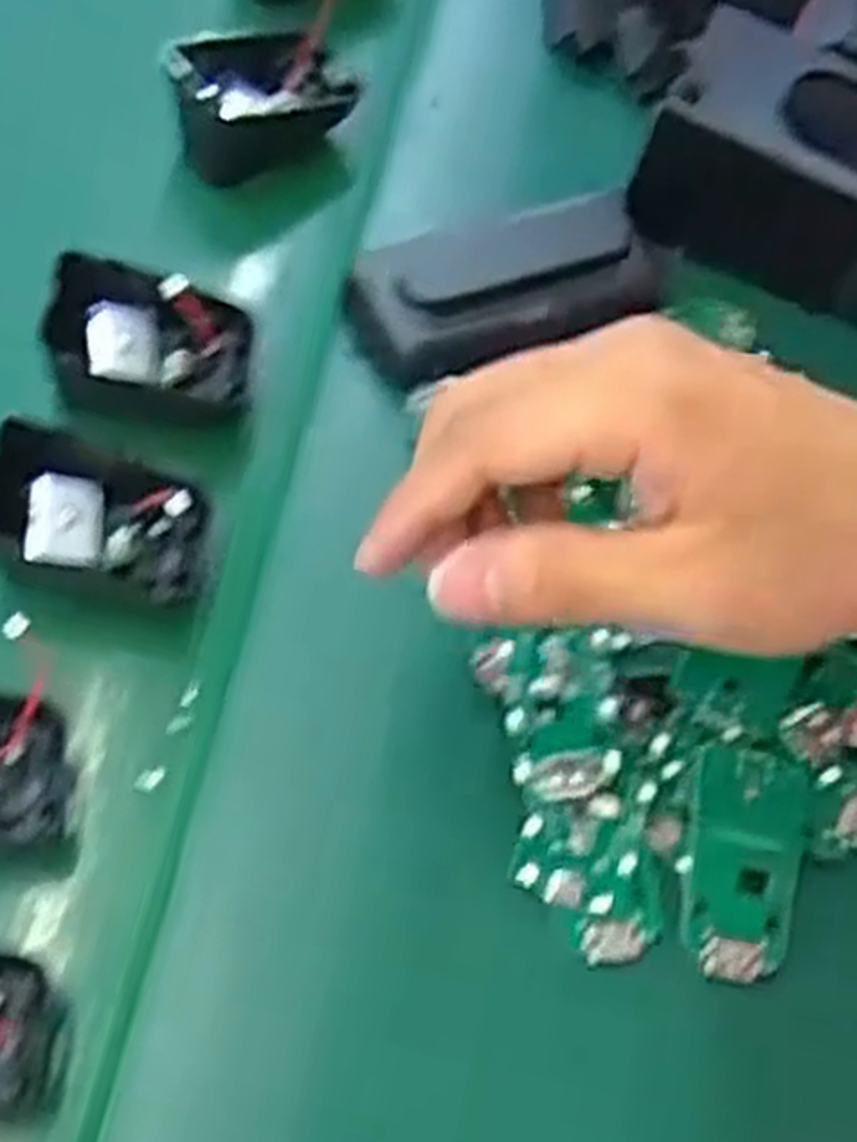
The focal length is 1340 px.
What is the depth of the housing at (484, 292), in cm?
45.3
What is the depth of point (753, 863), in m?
0.376
